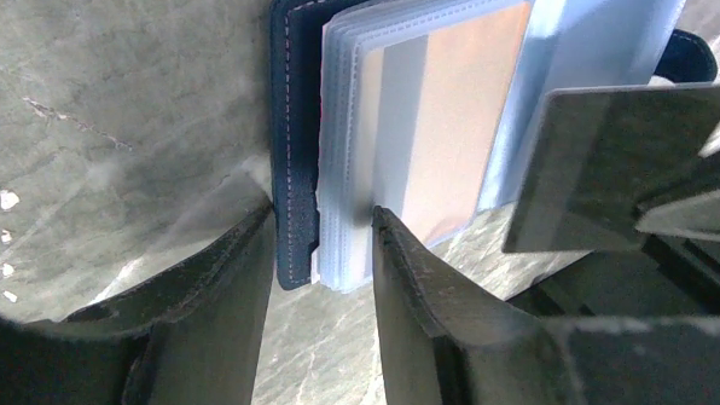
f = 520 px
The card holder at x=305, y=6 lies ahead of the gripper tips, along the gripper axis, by 1.4 cm.
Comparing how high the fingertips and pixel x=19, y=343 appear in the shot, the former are higher.
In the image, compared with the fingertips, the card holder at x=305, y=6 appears higher.
